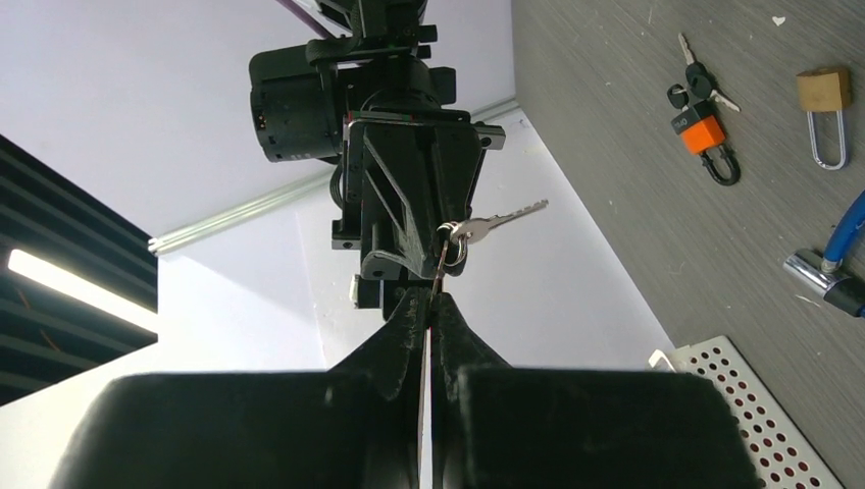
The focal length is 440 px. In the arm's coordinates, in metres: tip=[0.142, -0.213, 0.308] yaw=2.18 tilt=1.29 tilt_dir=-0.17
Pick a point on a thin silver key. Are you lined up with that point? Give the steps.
Thin silver key: at (469, 231)
Going straight down, the gripper lands: right of the image
Gap right in the image ≈ -0.016 m
Gap up in the image ≈ 0.001 m
Image right, in the arm's axes = (cos(yaw), sin(yaw)) = (cos(2.18), sin(2.18)) = (-0.572, 0.820)
Image up, in the arm's axes = (-sin(yaw), cos(yaw)) = (-0.820, -0.572)
Move = gap right × image right + gap up × image up = -0.016 × (-0.572, 0.820) + 0.001 × (-0.820, -0.572) = (0.008, -0.014) m
New position = tip + move = (0.142, -0.213) + (0.008, -0.014) = (0.150, -0.227) m
Length of the move = √(0.008² + (-0.014)²) = 0.016 m
Lined up (within 0.02 m)? 0.016 < 0.02, so yes
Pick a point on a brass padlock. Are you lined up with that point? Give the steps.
Brass padlock: at (824, 84)
Going straight down, the gripper lands: right of the image
Gap right in the image ≈ -0.010 m
Gap up in the image ≈ -0.148 m
Image right, in the arm's axes = (cos(yaw), sin(yaw)) = (cos(2.18), sin(2.18)) = (-0.572, 0.820)
Image up, in the arm's axes = (-sin(yaw), cos(yaw)) = (-0.820, -0.572)
Move = gap right × image right + gap up × image up = -0.010 × (-0.572, 0.820) + (-0.148) × (-0.820, -0.572) = (0.127, 0.076) m
New position = tip + move = (0.142, -0.213) + (0.127, 0.076) = (0.269, -0.137) m
Length of the move = √(0.127² + 0.076²) = 0.148 m
Lined up (within 0.02 m)? 0.148 ≥ 0.02, so no
